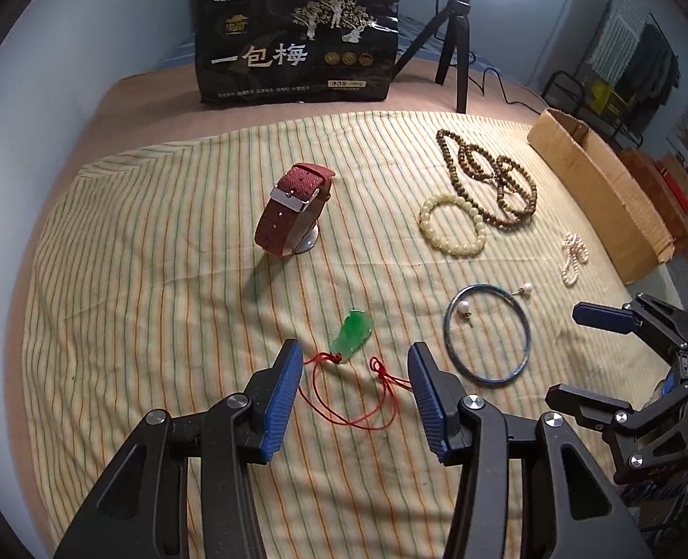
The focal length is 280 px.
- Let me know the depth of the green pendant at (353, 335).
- 15.5 cm
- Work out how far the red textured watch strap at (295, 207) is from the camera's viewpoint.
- 13.5 cm
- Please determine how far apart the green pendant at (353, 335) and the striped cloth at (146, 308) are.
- 13.0 cm
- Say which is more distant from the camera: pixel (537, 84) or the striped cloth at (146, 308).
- pixel (537, 84)
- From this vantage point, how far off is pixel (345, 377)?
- 14.5 cm
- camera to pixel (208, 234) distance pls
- 17.4 cm
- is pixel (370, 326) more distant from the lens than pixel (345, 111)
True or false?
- false
